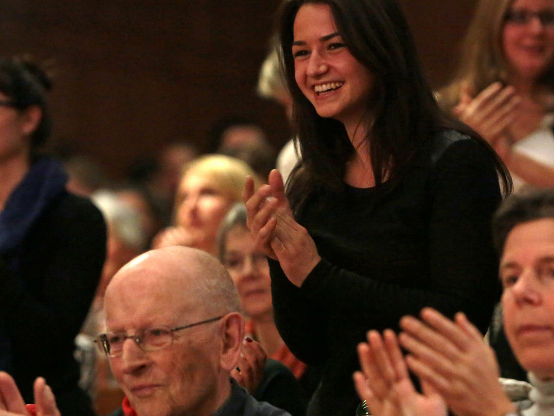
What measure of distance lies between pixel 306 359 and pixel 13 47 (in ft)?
27.4

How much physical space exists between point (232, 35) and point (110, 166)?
1.45 meters

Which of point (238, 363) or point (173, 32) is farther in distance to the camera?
point (173, 32)

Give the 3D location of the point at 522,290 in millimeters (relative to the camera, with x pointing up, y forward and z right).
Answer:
(-113, 3506, 336)

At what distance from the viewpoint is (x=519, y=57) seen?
6865 mm

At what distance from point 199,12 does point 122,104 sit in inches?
36.6

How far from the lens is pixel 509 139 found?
6.64m

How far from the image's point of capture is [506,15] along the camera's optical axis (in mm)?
6914

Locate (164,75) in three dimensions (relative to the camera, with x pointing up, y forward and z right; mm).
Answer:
(755, 14583, -643)

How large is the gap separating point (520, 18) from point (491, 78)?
20 centimetres

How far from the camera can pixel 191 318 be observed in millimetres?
4391

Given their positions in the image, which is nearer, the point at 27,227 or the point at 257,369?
the point at 257,369

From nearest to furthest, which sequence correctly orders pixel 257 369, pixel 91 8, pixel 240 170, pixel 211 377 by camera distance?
1. pixel 211 377
2. pixel 257 369
3. pixel 240 170
4. pixel 91 8

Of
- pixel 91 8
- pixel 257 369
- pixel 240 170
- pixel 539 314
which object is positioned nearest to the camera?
pixel 539 314

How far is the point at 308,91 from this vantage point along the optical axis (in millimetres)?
4923

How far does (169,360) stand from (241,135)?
23.7ft

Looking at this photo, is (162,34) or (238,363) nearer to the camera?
(238,363)

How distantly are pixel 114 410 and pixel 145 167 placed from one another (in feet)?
17.9

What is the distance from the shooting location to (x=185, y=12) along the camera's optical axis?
14725 millimetres

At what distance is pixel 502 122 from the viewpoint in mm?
6243

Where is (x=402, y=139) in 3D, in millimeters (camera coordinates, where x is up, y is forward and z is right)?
(126, 4737, 232)

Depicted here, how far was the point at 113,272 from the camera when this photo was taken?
894 centimetres

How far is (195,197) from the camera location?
8.24 metres
